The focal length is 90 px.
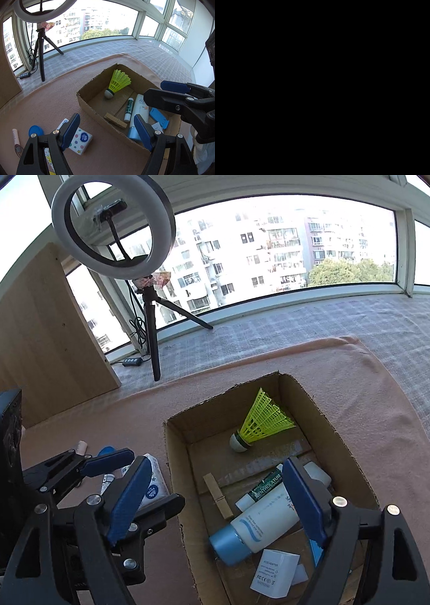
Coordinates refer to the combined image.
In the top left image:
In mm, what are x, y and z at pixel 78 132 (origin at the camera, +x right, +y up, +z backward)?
(-61, -93, -156)

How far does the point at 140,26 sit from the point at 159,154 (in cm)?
91.5

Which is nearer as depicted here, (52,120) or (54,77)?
(52,120)

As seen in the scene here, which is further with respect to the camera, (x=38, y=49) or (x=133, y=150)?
(x=38, y=49)

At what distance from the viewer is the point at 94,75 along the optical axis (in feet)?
1.003

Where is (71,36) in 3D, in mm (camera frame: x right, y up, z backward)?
(-205, 297, -404)

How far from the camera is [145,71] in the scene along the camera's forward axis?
37.5 cm

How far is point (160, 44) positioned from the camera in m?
0.934

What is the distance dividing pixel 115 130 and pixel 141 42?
849 mm

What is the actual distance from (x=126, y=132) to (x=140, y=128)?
0.125m

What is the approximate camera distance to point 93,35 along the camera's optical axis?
1.639 ft

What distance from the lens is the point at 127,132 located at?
0.628 feet

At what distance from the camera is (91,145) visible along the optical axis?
0.163m

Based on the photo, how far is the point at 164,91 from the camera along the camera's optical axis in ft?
0.227

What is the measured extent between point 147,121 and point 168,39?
1.509 m

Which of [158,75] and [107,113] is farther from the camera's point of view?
[158,75]

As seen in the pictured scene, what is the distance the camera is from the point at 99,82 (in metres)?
0.234

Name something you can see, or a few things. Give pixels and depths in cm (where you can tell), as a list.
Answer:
- green lip-balm tube [129,109]: 22.0 cm
- pink towel [51,96]: 22.5 cm
- tissue pack [81,142]: 14.2 cm
- yellow shuttlecock [118,82]: 23.8 cm
- pink tube [16,136]
- open cardboard box [87,103]
